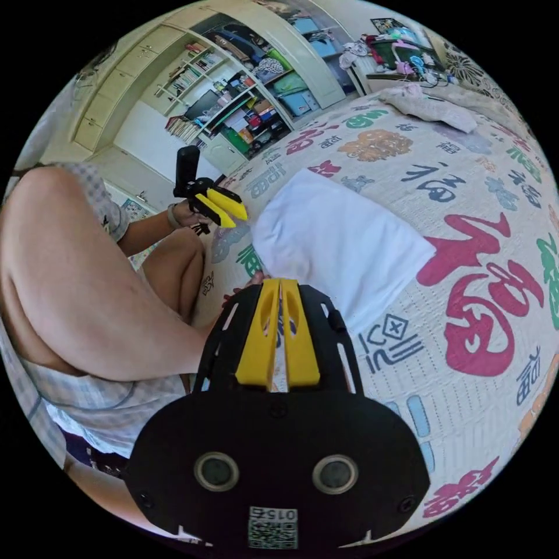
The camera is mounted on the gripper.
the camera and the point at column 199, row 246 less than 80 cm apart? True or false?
true
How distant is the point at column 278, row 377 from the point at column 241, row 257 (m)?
0.259 m
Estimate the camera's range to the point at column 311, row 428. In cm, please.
3.8 cm
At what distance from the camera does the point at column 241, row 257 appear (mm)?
361 mm
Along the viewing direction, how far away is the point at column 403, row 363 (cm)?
12.7 cm
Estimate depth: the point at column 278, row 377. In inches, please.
8.0 in
